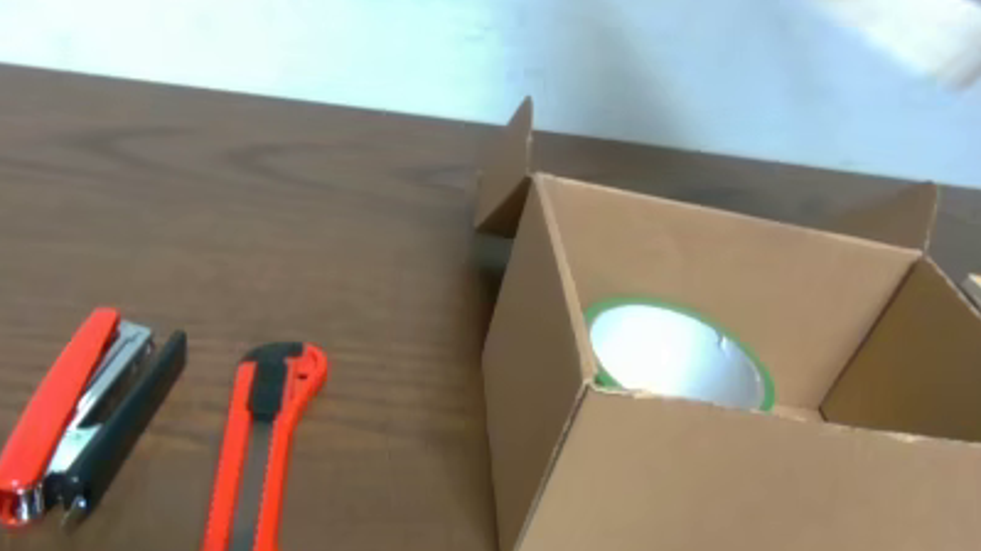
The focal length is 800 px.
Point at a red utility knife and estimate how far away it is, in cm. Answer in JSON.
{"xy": [281, 370], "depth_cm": 34.1}
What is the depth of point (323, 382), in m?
0.352
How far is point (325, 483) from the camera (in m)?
0.310
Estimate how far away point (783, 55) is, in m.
0.636
